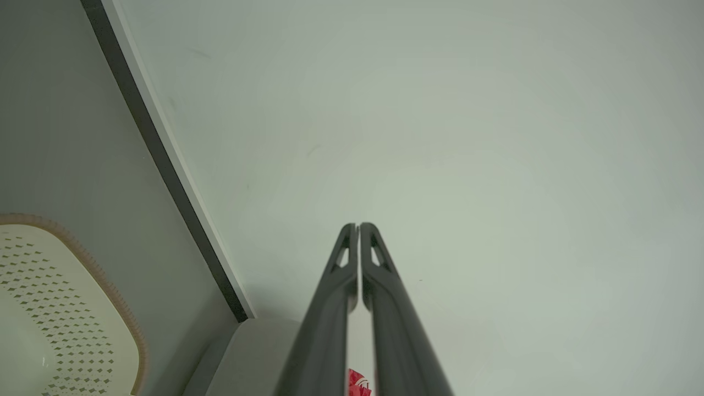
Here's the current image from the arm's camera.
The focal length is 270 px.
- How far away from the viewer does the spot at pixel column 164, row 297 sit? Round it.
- About 61 cm from the camera.
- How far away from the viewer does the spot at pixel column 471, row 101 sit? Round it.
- About 52 cm from the camera.
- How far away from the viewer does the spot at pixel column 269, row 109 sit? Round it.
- About 54 cm from the camera.
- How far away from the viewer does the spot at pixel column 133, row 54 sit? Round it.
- About 49 cm from the camera.
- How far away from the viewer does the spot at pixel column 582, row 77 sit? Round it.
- About 48 cm from the camera.
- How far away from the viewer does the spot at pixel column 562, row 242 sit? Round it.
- About 67 cm from the camera.
